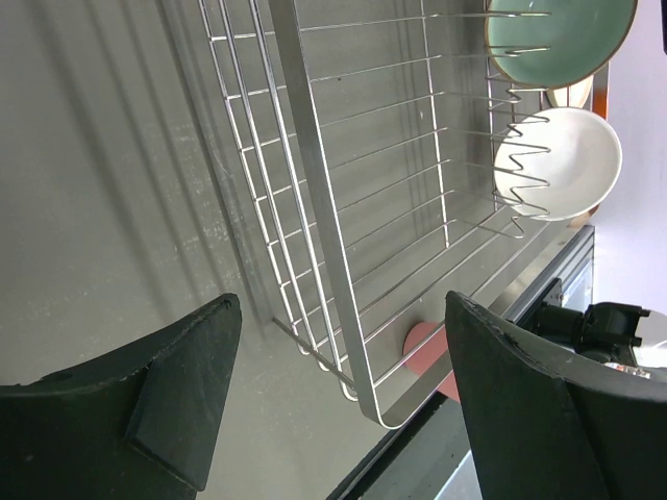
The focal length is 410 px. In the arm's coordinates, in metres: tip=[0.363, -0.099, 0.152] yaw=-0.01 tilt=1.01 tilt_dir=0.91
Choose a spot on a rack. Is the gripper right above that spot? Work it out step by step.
Rack: at (320, 234)
Spot straight below the gripper: (190, 262)
Offset right in the picture ~ 0.019 m
Offset up in the picture ~ 0.022 m
Picture right, in the arm's axes = (cos(yaw), sin(yaw)) = (cos(-0.01), sin(-0.01)) = (1.000, -0.010)
Picture up, in the arm's axes = (-sin(yaw), cos(yaw)) = (0.010, 1.000)
Move = offset right * picture right + offset up * picture up = 0.019 * (1.000, -0.010) + 0.022 * (0.010, 1.000) = (0.019, 0.022) m
Goal = tip + move = (0.363, -0.099) + (0.019, 0.022) = (0.382, -0.077) m
Distance to move = sqrt(0.019**2 + 0.022**2) = 0.029 m
Lined up (within 0.02 m)? 0.029 >= 0.02, so no
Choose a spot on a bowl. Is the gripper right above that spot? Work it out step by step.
Bowl: at (579, 161)
Spot straight below the gripper: (190, 262)
Offset right in the picture ~ 0.372 m
Offset up in the picture ~ 0.074 m
Picture right, in the arm's axes = (cos(yaw), sin(yaw)) = (cos(-0.01), sin(-0.01)) = (1.000, -0.010)
Picture up, in the arm's axes = (-sin(yaw), cos(yaw)) = (0.010, 1.000)
Move = offset right * picture right + offset up * picture up = 0.372 * (1.000, -0.010) + 0.074 * (0.010, 1.000) = (0.373, 0.070) m
Goal = tip + move = (0.363, -0.099) + (0.373, 0.070) = (0.736, -0.029) m
Distance to move = sqrt(0.373**2 + 0.070**2) = 0.380 m
Lined up (within 0.02 m)? 0.380 >= 0.02, so no
